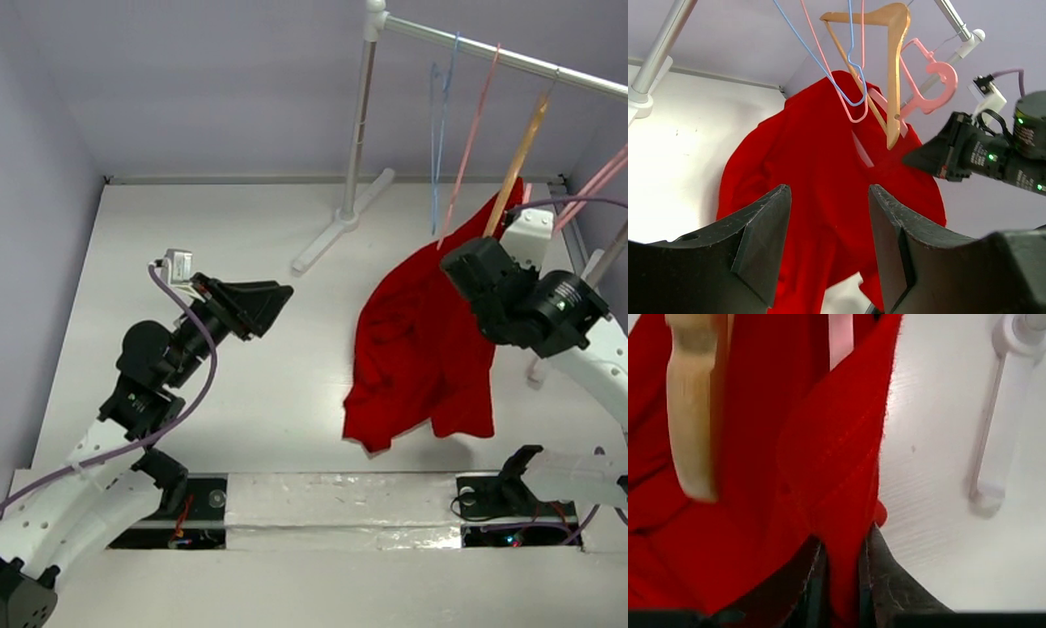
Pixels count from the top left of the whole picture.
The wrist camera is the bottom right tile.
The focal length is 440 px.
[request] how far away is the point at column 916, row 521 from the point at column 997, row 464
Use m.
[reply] 0.097 m
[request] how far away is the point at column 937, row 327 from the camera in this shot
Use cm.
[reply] 45.7 cm
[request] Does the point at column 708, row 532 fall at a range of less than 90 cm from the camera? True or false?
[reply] True
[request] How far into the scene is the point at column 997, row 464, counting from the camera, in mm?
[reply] 421 mm
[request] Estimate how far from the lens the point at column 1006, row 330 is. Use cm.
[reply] 43.0 cm
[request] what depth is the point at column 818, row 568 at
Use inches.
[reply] 4.0 in
